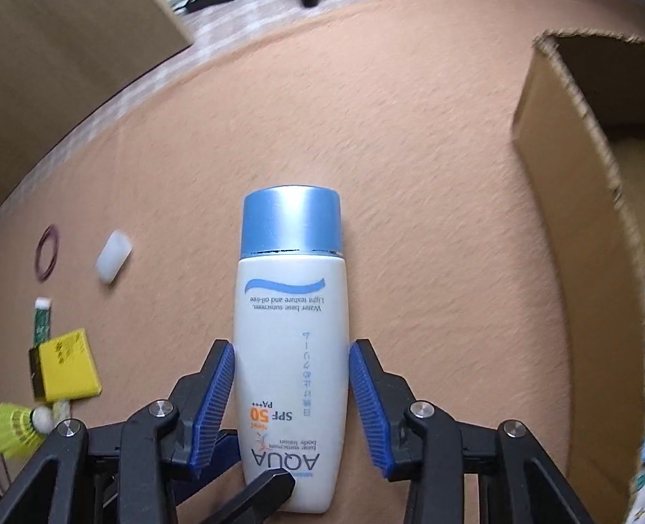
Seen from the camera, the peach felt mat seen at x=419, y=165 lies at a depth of 6 in.
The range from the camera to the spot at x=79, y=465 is 2 in.
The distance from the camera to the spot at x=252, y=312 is 4 in.
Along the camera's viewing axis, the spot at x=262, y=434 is 4 in out.
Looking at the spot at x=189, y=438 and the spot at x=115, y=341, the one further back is the spot at x=115, y=341.
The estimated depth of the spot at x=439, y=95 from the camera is 6 in.
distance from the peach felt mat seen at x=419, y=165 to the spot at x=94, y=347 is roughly 9 in
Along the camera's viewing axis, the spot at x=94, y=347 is 7 in out.
